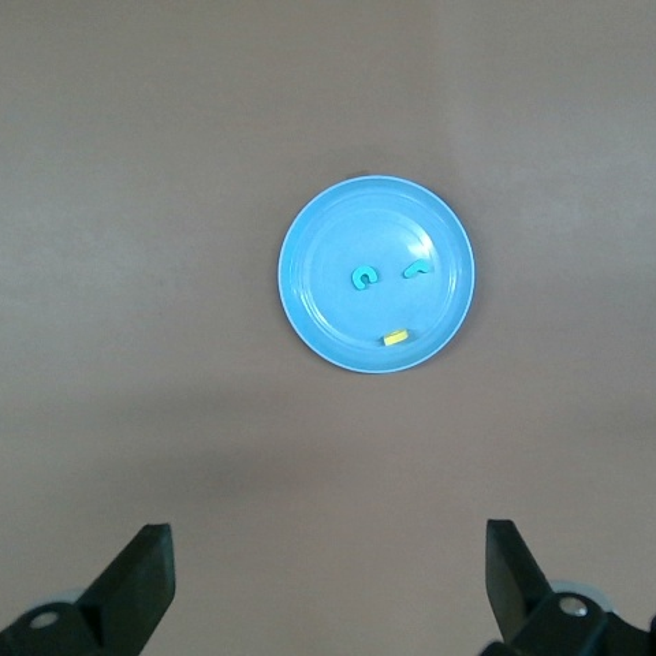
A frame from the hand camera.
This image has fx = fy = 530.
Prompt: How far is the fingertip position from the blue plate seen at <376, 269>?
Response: Estimated at 16.0 in.

